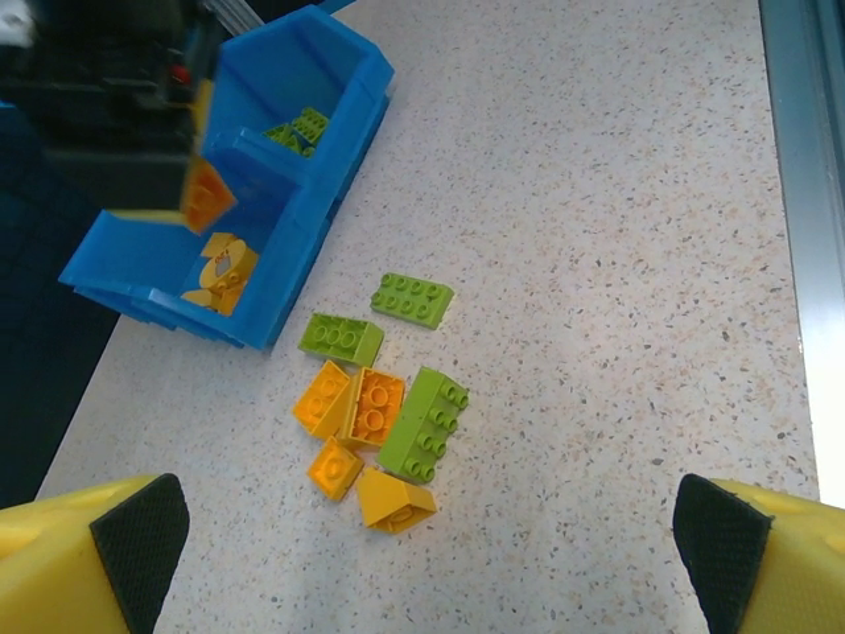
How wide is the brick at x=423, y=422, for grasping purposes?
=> Maybe 3.3 cm.
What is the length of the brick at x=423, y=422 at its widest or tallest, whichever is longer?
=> 6.4 cm or so.
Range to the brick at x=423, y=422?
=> Approximately 29.8 cm.
